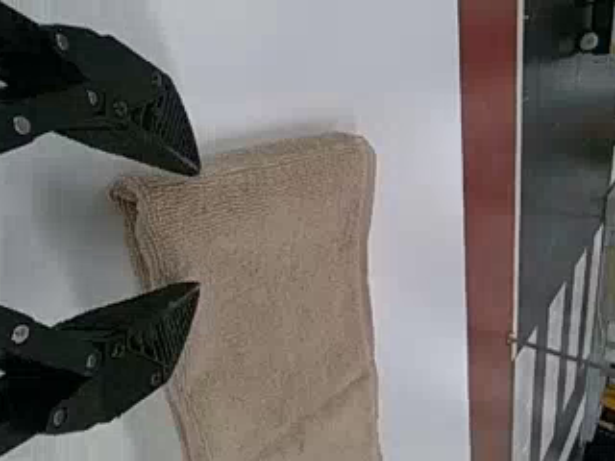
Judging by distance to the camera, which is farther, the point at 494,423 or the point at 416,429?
the point at 494,423

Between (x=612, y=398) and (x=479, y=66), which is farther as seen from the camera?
(x=612, y=398)

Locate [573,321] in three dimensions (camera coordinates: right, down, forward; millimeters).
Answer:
(3404, 1171, 5007)

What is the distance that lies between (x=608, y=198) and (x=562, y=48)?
11.096ft

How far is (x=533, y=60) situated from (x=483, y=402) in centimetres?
255.5

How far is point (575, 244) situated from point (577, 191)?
0.69m

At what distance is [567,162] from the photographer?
3.85 meters

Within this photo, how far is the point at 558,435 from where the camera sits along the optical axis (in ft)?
17.65

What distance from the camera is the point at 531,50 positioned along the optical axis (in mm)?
2743

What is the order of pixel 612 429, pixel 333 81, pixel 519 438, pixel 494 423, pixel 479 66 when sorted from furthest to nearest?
pixel 612 429 > pixel 519 438 > pixel 494 423 > pixel 479 66 > pixel 333 81

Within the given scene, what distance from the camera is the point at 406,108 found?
37.3 cm

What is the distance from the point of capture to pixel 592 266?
5.40 m

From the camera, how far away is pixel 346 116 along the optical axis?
0.32m

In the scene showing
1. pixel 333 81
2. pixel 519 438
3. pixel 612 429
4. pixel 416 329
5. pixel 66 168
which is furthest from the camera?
pixel 612 429

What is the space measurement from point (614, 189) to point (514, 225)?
402.5cm

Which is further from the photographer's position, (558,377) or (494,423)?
(558,377)

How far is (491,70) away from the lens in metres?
2.33

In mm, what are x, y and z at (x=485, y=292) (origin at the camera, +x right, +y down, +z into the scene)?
(1224, 430, 2761)

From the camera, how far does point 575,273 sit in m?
4.72

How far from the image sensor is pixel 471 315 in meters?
2.63

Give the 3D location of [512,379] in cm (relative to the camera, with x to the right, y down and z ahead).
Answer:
(179.3, 130.7, 348.3)

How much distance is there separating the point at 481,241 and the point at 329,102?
252.6 centimetres

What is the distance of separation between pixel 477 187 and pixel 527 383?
2.53m
